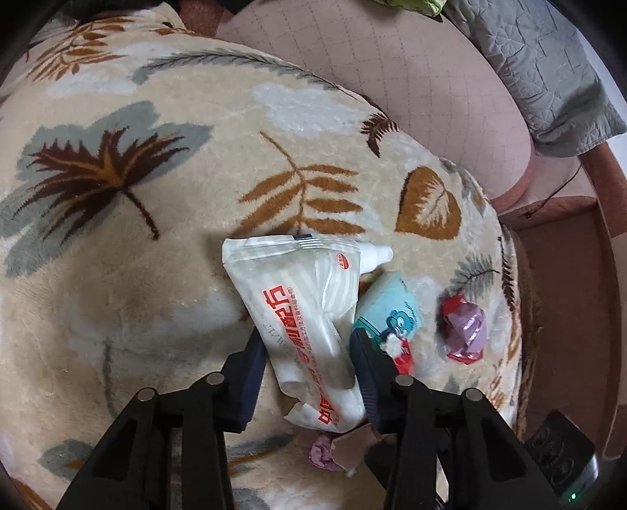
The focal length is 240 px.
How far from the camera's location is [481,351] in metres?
0.209

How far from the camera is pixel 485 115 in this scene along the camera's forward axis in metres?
0.265

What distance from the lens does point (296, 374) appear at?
4.33 inches

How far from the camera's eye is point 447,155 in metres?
0.344

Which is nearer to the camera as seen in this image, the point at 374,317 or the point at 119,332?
the point at 119,332

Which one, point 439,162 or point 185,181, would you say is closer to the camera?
point 185,181

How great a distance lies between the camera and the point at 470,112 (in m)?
0.264

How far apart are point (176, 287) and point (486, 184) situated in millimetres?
564

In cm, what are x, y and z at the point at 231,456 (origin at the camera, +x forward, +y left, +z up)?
(10.2, 4.5, -10.6)

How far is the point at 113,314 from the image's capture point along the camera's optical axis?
0.286 feet

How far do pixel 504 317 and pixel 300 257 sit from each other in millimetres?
397

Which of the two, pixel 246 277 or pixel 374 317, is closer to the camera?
pixel 246 277

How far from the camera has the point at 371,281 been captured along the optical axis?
178mm

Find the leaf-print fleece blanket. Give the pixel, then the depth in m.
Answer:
(156,275), 0.103 m

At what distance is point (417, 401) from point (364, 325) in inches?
3.11

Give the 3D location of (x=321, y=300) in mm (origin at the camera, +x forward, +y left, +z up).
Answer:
(105, -6, -13)

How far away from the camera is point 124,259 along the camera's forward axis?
9.6cm

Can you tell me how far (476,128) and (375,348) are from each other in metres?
0.427
